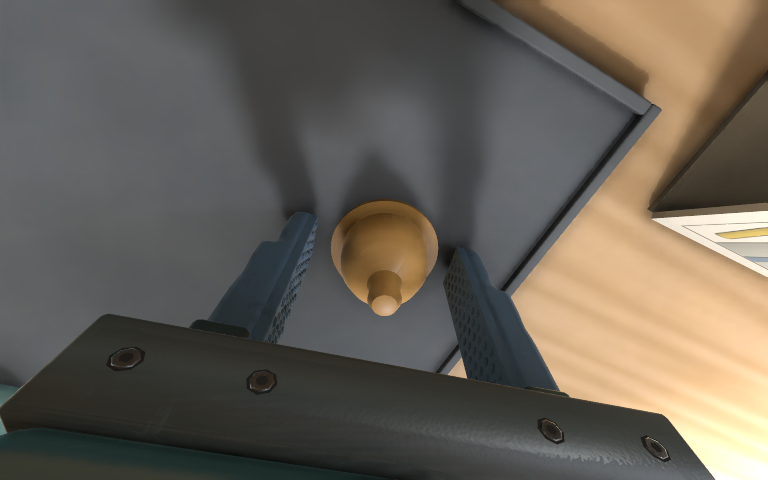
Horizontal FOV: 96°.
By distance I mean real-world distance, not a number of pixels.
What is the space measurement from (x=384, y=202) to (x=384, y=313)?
0.155 ft

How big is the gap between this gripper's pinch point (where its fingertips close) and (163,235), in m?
0.098

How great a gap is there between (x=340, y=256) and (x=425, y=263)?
0.133 ft

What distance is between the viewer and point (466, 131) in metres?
0.134

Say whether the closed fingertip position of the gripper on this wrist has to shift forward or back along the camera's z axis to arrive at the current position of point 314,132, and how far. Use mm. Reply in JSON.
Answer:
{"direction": "back", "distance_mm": 19}

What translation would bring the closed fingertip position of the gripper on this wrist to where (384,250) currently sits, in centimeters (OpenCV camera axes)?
(0.0, -0.1, -2.3)

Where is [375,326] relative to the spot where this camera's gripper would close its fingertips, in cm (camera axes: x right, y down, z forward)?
(-0.4, 4.0, 2.6)

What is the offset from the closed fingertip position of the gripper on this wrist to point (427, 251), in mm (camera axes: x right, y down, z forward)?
(20, 0, 3)

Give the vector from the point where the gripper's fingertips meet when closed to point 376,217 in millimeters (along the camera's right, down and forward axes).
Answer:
(-3, -14, -9)

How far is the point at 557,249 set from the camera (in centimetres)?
16.7

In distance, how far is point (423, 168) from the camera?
0.461ft

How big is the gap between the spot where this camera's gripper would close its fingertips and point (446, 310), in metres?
0.049

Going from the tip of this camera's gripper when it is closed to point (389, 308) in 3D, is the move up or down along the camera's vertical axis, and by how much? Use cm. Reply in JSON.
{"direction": "down", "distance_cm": 1.9}

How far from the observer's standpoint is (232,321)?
82 millimetres

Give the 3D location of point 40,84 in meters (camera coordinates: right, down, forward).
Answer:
(-0.125, -0.057, 0.126)

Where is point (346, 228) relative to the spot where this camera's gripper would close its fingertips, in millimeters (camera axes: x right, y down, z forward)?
(-16, -10, -2)

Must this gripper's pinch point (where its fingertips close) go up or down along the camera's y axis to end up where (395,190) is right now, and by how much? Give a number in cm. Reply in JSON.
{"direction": "up", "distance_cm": 2.5}

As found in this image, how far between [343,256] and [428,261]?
35mm

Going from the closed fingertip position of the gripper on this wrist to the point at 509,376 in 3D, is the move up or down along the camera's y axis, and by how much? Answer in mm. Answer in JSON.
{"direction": "down", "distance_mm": 30}

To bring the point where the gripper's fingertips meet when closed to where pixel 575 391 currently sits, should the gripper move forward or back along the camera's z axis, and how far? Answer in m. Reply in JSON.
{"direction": "forward", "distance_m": 0.060}
